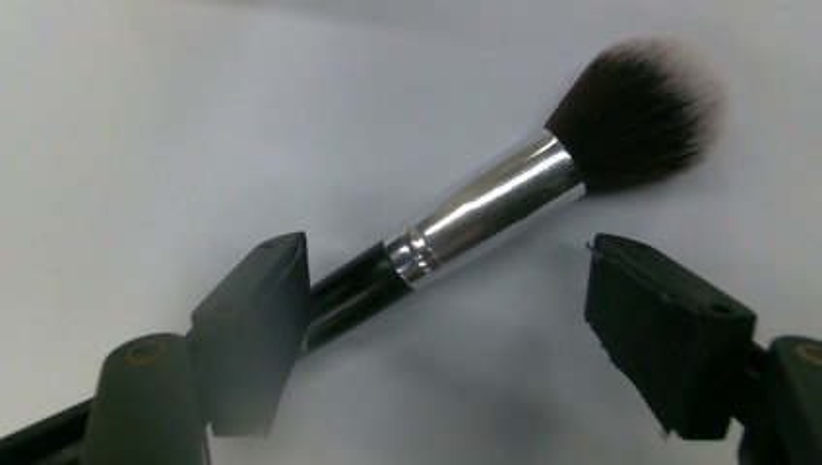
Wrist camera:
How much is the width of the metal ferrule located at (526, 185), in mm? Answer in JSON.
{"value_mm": 18}

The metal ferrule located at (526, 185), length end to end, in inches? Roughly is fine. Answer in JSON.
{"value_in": 2}

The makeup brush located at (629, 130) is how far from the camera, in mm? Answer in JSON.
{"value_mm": 95}

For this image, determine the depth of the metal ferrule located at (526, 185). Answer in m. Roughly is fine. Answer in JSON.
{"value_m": 0.10}

